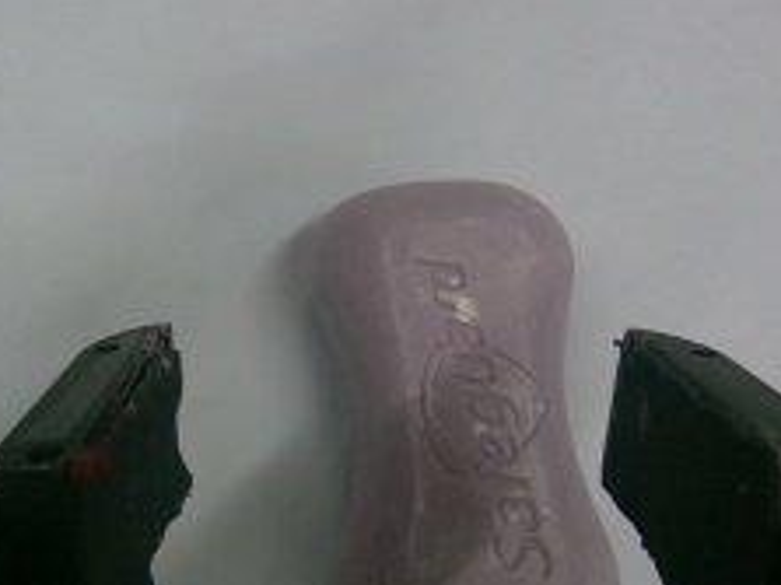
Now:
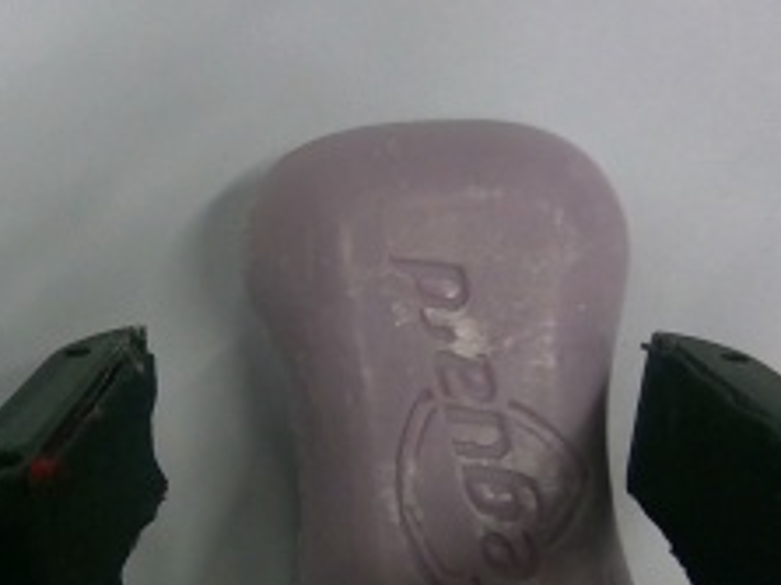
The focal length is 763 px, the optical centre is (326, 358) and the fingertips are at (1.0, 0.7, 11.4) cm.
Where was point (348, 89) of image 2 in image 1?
[379, 161]
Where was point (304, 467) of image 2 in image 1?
[357, 401]
